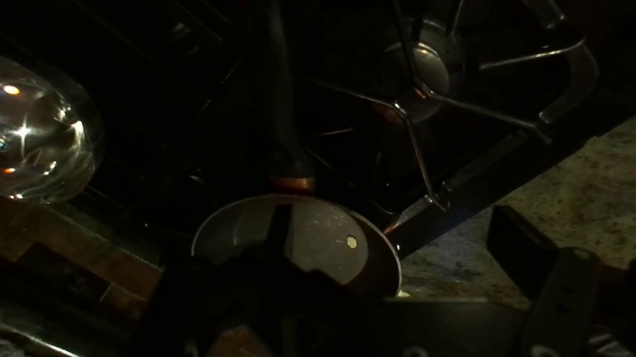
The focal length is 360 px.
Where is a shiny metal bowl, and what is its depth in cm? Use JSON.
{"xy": [45, 139], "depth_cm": 28.3}
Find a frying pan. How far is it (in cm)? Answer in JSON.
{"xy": [328, 235], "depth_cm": 36.5}
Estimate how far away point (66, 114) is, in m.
0.253
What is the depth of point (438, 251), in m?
0.459
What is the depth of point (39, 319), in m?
0.401
